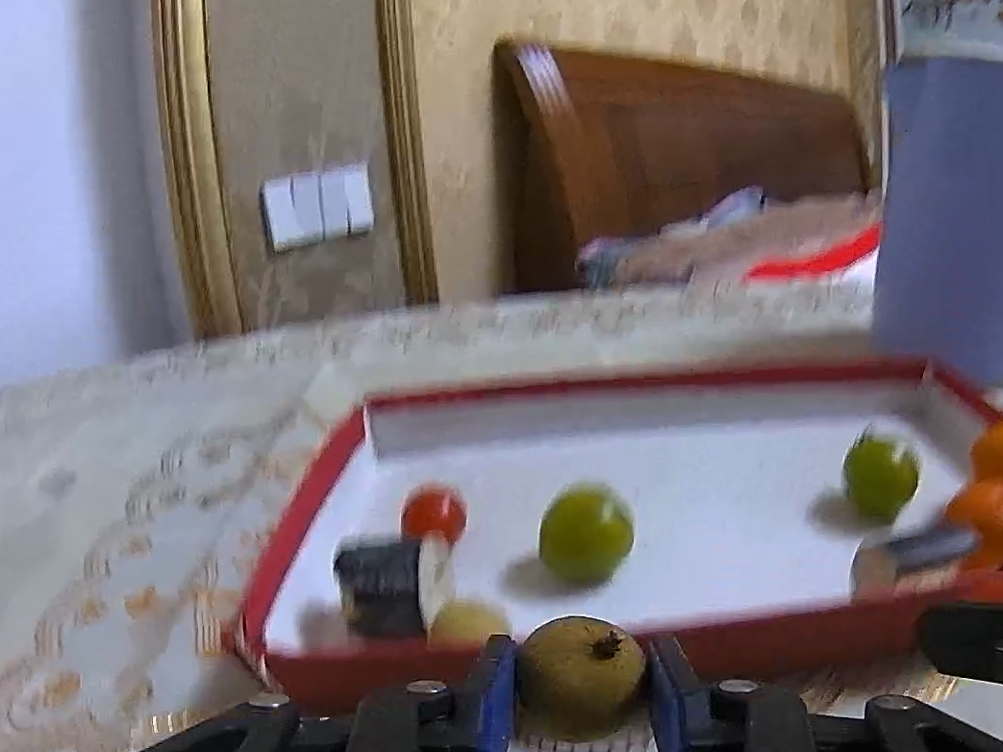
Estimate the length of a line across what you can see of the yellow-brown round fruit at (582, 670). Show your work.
Real size ≈ 2.6 cm
Opposite edges: (582, 616), (582, 742)
Size in pixels = 742 - 616 = 126 px
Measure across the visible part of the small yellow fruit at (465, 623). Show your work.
Real size ≈ 2.4 cm
Opposite edges: (435, 619), (511, 630)
Size in pixels = √((511 - 435)² + (630 - 619)²) = 77 px
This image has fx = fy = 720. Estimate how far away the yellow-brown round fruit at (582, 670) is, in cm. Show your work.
Distance from the camera = focal length · real size / size in pixels = 720 · 2.6 / 126 = 14.9 cm
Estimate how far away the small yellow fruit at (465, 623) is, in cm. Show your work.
Distance from the camera = focal length · real size / size in pixels = 720 · 2.4 / 77 = 22.4 cm
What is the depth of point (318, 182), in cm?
89.7
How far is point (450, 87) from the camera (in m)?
1.075
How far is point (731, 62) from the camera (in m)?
1.732
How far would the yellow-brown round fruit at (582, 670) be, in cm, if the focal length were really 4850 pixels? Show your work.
Distance from the camera = focal length · real size / size in pixels = 4850 · 2.6 / 126 = 100.1 cm
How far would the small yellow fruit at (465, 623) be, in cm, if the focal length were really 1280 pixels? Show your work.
Distance from the camera = focal length · real size / size in pixels = 1280 · 2.4 / 77 = 39.9 cm
